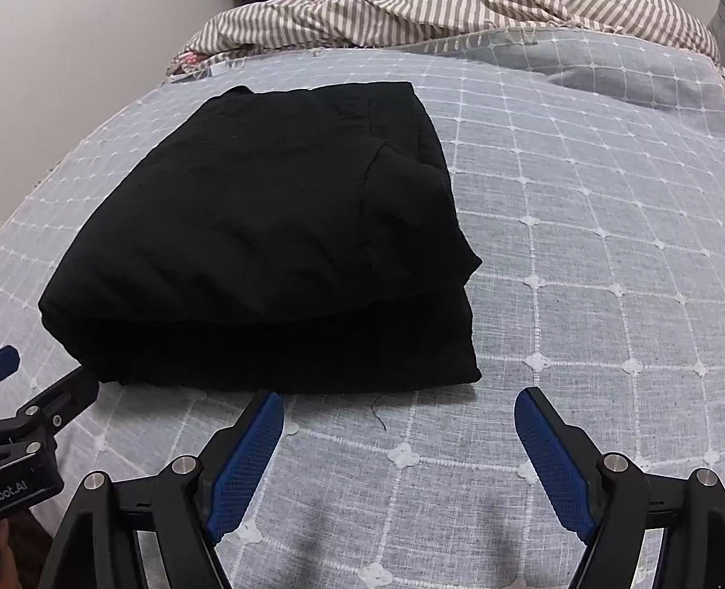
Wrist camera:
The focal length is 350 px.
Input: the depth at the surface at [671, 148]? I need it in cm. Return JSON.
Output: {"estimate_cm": 37.0}
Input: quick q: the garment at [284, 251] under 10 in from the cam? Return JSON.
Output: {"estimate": true}
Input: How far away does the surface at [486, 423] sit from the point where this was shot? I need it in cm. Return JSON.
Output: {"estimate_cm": 17.3}
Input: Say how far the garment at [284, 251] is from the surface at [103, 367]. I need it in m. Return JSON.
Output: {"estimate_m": 0.168}
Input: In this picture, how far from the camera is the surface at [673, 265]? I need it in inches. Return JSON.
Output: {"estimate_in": 8.8}
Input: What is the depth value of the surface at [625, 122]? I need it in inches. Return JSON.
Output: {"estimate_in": 16.7}
